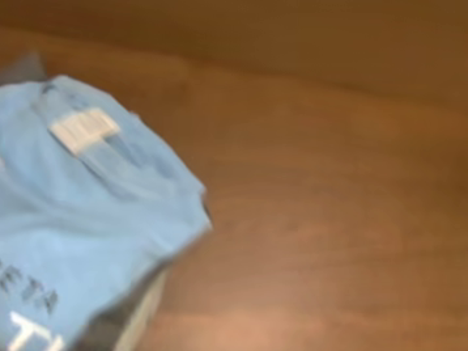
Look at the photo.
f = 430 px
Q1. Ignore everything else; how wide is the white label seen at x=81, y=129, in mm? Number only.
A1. 28

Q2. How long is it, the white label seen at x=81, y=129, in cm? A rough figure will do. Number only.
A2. 4

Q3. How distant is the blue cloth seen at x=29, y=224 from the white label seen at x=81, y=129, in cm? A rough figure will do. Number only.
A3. 8

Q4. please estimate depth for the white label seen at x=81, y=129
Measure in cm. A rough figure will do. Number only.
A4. 33

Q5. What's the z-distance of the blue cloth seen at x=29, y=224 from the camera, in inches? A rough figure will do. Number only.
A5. 12

